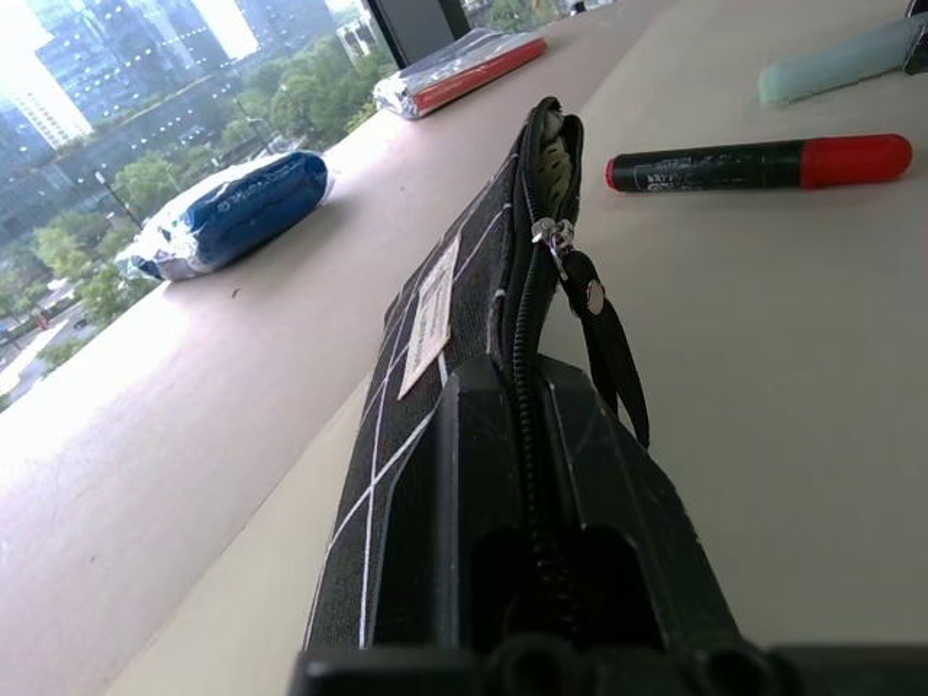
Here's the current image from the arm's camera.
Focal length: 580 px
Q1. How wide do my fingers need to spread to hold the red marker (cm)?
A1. Approx. 1.7 cm.

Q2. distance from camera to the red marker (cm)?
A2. Approx. 20.8 cm.

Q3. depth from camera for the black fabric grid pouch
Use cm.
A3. Approx. 12.2 cm.

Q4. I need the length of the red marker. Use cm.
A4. Approx. 11.8 cm.

